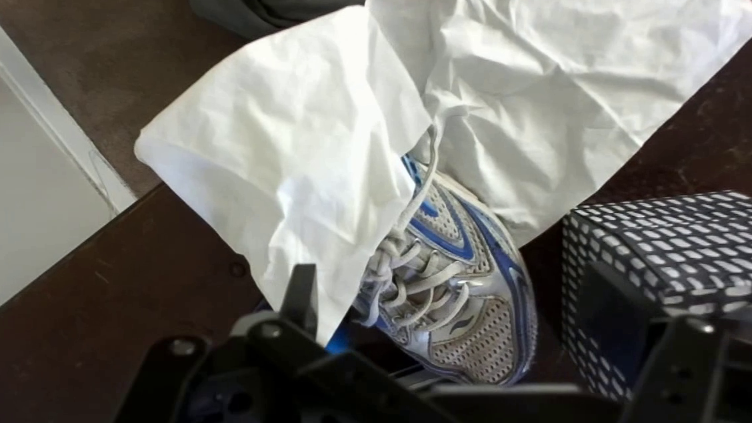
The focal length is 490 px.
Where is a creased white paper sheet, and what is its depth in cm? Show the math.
Location: (277, 144)
Opposite edges: (226, 242), (409, 77)
Apparent size = √((409 - 226)² + (242 - 77)²) = 246 px
True size ≈ 11.7 cm
Depth = focal length × true size / apparent size = 490 × 11.7 / 246 = 23.3 cm
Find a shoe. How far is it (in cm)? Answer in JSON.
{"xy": [446, 295], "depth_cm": 29.3}
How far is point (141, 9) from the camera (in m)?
1.067
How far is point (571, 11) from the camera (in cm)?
29.1
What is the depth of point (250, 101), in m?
0.212
